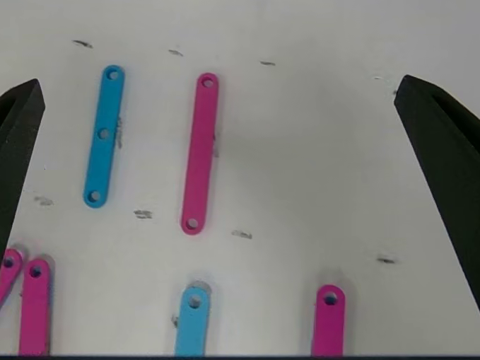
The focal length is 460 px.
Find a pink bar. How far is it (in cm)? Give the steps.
Pixel: (206, 83)
Opposite edges: (191, 234), (210, 73)
Span in pixels = √((210 − 191)² + (234 − 73)²) = 162 px
Real span ≈ 12.8 cm
Depth = focal length × real span / span in pixels = 460 × 12.8 / 162 = 36.3 cm
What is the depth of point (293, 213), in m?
0.345
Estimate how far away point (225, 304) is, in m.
0.333
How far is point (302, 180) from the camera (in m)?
0.351
